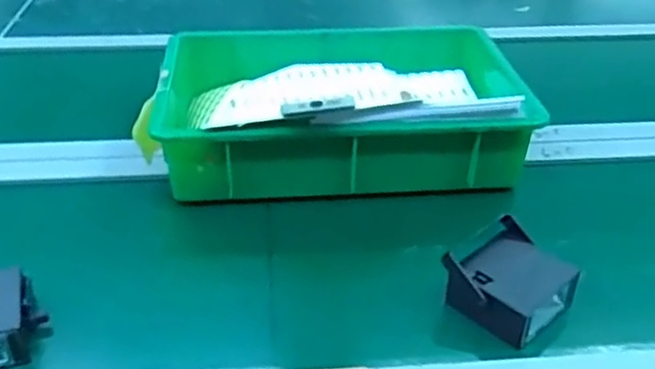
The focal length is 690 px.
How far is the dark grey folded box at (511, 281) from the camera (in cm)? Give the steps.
Edges: (448, 251), (544, 327)
Real size ≈ 10.9 cm
Size in pixels = √((544 − 448)² + (327 − 251)²) = 122 px
Distance from the camera = focal length × real size ÷ size in pixels = 690 × 10.9 ÷ 122 = 61.6 cm
